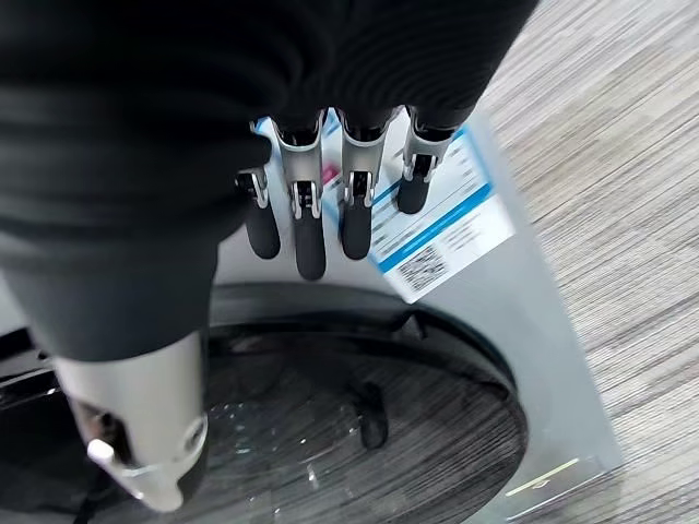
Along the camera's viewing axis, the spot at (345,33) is 56 mm out.
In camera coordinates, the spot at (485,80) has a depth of 75 mm.
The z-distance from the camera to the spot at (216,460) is 249 mm.
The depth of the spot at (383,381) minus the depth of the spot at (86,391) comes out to 154 mm.
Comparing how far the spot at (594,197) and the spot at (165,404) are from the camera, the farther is the spot at (594,197).
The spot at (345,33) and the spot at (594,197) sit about 862 mm from each other.
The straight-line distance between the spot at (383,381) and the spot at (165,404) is 166 mm.
